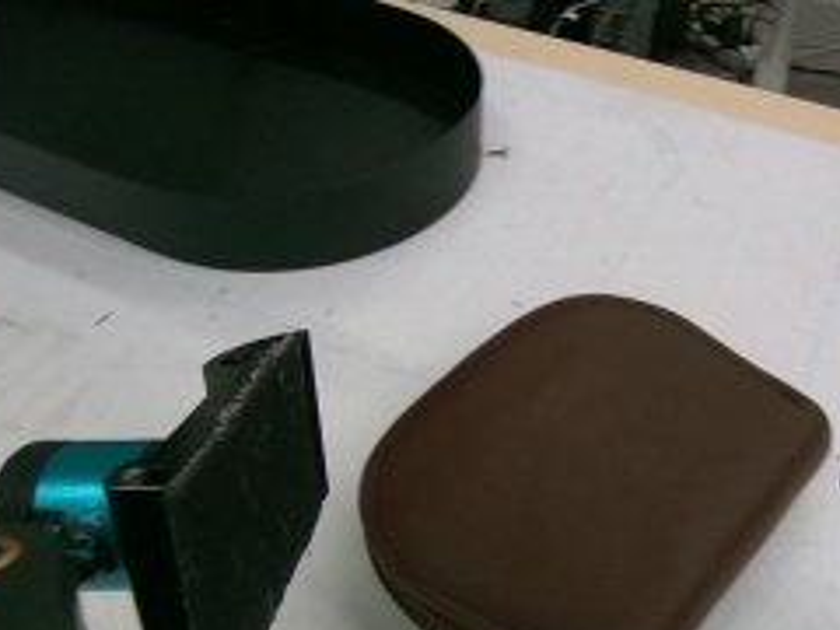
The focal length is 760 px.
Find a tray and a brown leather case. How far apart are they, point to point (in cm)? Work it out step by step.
Tray: at (250, 131), depth ~ 31.6 cm
Brown leather case: at (582, 481), depth ~ 17.3 cm
Gap across the image ~ 18.5 cm
Depth gap = 31.6 - 17.3 = 14.3 cm
Total distance = sqrt(gap across the image**2 + depth gap**2) = sqrt(18.5**2 + 14.3**2) = 23.4 cm
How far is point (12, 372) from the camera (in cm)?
22.6
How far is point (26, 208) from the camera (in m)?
0.28
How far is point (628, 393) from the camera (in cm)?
19.1
